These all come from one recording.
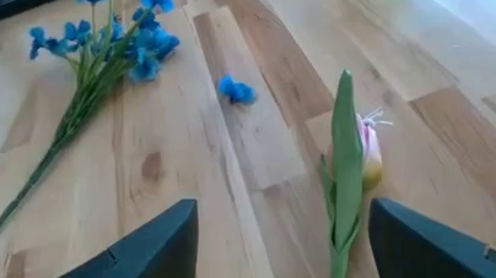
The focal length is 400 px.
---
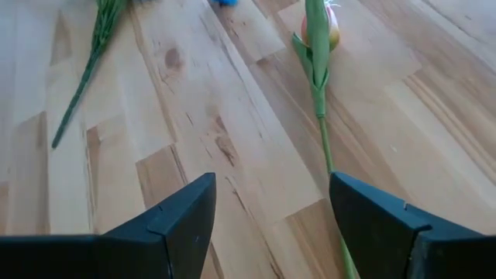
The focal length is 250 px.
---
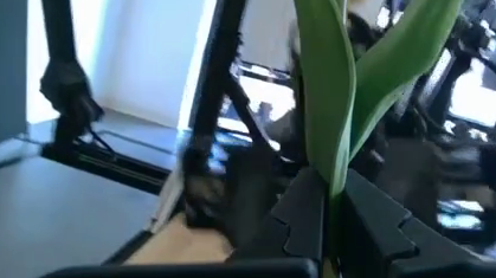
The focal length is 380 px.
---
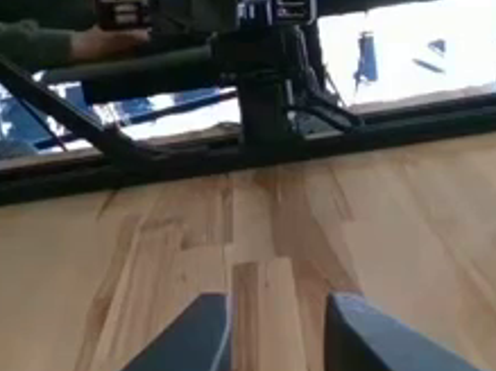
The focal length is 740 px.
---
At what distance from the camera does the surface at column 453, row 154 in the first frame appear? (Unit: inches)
9.9 inches.
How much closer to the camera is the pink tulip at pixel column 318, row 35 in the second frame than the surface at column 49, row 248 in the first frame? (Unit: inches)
3.0 inches.
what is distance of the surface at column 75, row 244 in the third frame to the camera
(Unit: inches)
20.9 inches.
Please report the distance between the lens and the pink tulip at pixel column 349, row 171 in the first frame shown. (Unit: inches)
9.0 inches.
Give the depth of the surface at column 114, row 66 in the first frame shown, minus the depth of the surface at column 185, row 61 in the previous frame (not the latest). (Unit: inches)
-124.4 inches.
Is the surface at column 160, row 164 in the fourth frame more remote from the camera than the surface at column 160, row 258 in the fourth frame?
Yes.
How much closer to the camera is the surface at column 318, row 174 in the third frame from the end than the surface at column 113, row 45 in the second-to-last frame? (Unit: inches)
135.6 inches.
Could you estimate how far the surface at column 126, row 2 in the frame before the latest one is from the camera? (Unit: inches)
138.6 inches.
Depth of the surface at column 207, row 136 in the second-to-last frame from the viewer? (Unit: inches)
25.9 inches.
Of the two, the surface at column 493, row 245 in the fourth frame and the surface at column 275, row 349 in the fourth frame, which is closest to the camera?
The surface at column 275, row 349 in the fourth frame.
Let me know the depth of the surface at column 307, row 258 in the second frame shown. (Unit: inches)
6.7 inches.
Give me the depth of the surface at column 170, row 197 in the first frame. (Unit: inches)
11.4 inches.
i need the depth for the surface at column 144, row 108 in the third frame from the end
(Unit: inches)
10.0 inches.
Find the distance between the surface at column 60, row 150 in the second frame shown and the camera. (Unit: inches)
10.1 inches.
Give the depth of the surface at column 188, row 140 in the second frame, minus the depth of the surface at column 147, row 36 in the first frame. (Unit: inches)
-7.5 inches.
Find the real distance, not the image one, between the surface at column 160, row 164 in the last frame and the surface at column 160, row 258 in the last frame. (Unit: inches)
8.3 inches.
